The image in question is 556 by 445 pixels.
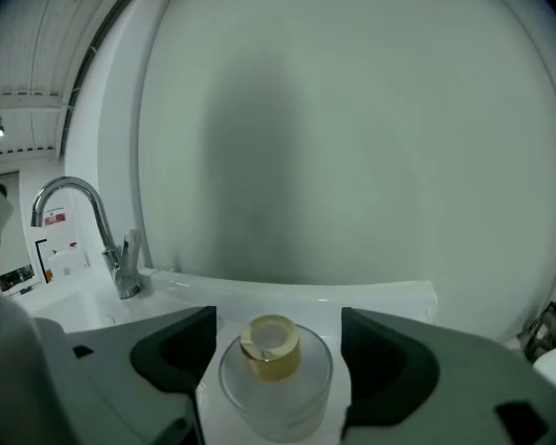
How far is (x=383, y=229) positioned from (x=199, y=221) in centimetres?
40.9

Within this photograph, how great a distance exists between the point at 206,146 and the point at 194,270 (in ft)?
1.095

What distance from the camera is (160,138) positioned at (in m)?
0.394

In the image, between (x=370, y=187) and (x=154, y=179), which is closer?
(x=370, y=187)

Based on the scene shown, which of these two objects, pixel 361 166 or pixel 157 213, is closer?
pixel 361 166

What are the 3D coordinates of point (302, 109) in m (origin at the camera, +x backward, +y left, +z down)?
(-0.263, -0.047, -0.213)

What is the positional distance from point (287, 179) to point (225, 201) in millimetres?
151

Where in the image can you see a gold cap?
(270, 349)

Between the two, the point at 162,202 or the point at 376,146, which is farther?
the point at 162,202

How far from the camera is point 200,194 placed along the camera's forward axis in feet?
1.209

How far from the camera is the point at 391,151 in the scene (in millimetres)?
228

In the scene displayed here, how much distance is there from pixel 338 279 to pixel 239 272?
224mm

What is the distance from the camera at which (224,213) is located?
353 mm

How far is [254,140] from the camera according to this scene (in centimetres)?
30.3

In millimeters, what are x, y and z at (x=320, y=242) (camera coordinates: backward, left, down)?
(-293, -80, 38)

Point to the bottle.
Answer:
(275,380)

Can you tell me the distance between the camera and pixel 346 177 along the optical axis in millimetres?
260

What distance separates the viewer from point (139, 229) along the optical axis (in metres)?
0.457

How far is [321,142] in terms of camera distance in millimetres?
264
